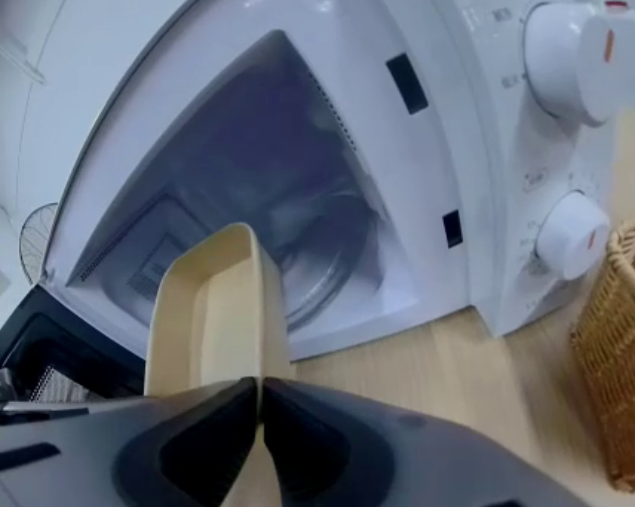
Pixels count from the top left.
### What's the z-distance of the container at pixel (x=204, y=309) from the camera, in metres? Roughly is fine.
That's 0.18 metres.

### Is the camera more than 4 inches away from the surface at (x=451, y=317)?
Yes.

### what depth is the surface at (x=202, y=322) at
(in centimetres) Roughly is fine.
Maybe 17 centimetres.

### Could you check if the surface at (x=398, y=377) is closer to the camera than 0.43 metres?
Yes.

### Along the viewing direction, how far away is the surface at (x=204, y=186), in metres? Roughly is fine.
The camera is 0.35 metres from the surface at (x=204, y=186).

